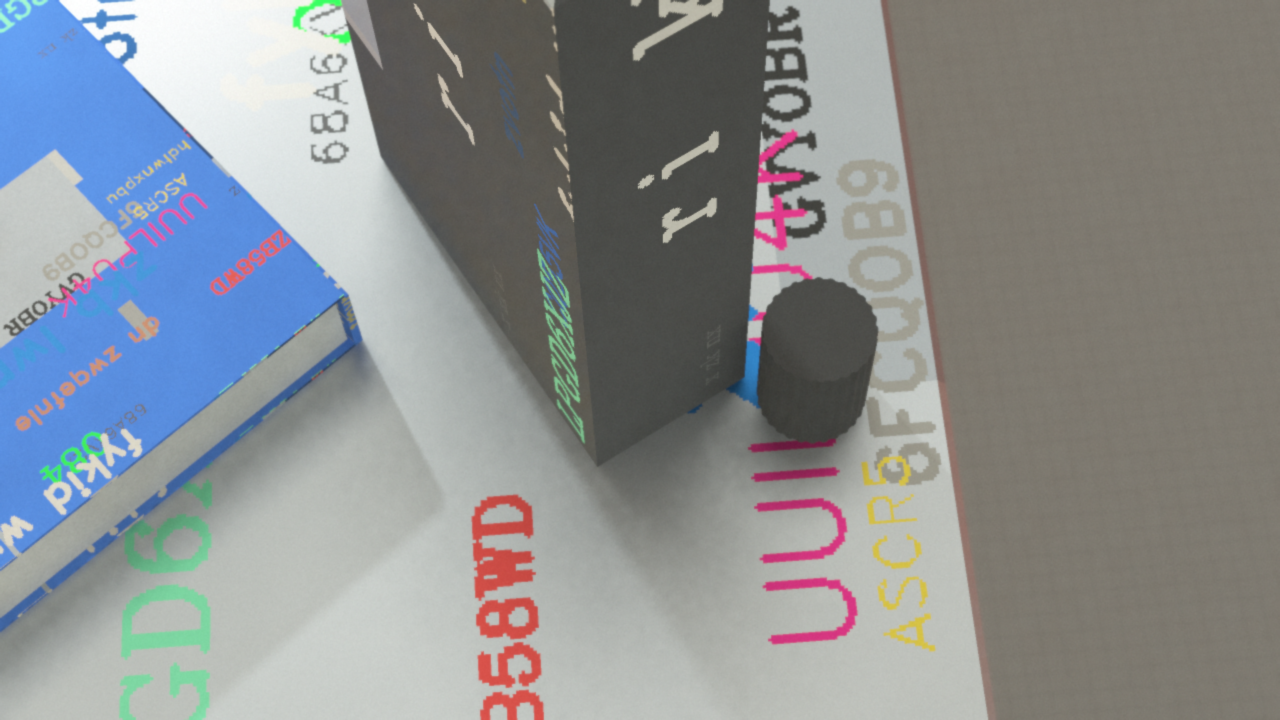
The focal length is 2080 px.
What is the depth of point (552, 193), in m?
0.34
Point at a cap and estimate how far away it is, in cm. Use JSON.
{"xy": [816, 359], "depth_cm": 40.5}
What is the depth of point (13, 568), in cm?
40.7
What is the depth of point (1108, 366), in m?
1.29
